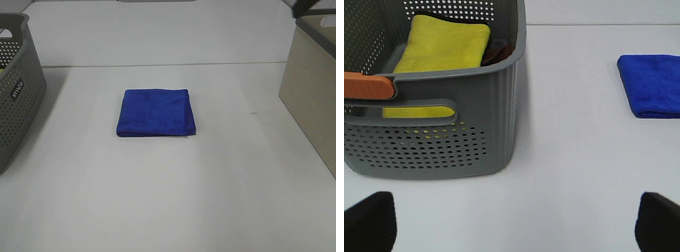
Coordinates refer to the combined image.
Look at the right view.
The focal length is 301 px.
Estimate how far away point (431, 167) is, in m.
0.37
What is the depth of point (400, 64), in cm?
49.7
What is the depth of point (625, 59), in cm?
54.0
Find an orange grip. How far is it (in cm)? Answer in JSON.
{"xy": [356, 85], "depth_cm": 25.3}
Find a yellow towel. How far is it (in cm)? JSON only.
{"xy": [442, 50], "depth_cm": 51.5}
